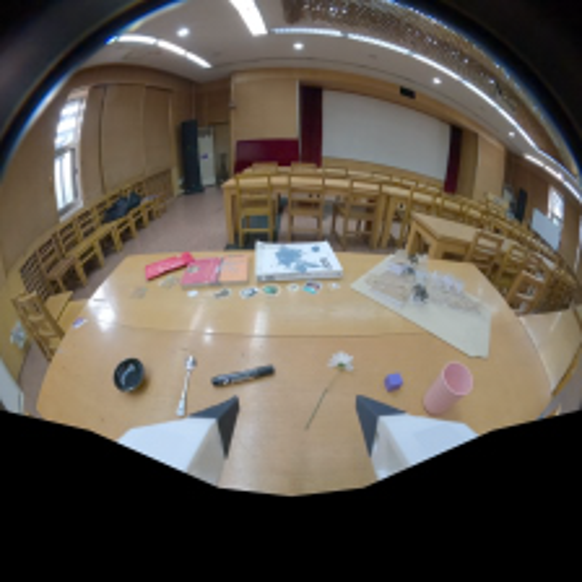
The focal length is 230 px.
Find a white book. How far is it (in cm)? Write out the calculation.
Location: (297, 261)
Edge pixels: (255, 262), (339, 262)
Apparent span = 339 − 255 = 84 px
Real span ≈ 28.9 cm
Depth = focal length × real span / apparent span = 230 × 28.9 / 84 = 79.1 cm
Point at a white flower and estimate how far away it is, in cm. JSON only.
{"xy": [339, 362], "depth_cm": 48.7}
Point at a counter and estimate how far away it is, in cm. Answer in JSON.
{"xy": [300, 331], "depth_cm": 56.9}
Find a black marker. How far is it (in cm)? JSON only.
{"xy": [242, 375], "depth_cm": 44.7}
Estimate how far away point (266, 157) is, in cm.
520.9
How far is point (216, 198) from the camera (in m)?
4.44
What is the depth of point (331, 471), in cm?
29.7
